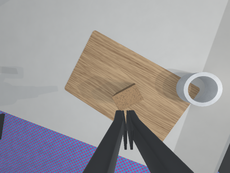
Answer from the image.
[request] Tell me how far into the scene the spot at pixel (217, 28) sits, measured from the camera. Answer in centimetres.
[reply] 30.4 cm
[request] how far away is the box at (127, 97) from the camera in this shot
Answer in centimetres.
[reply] 26.7 cm
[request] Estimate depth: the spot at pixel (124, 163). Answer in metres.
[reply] 1.196 m
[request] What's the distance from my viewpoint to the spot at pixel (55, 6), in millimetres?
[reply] 380 mm
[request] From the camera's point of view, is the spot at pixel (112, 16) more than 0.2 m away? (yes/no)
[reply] Yes
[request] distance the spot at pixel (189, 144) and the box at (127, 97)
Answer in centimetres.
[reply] 29.4 cm
